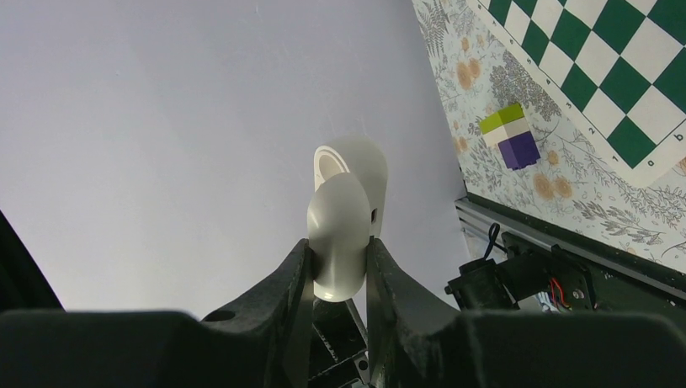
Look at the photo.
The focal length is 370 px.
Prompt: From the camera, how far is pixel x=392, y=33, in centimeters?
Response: 77.0

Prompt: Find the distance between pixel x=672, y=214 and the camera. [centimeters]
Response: 32.0

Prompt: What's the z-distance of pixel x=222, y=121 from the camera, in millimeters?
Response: 766

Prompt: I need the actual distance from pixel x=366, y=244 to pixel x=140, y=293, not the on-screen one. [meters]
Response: 0.857

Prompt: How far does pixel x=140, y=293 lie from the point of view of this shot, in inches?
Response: 32.2

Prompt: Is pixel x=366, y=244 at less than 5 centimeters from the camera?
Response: no

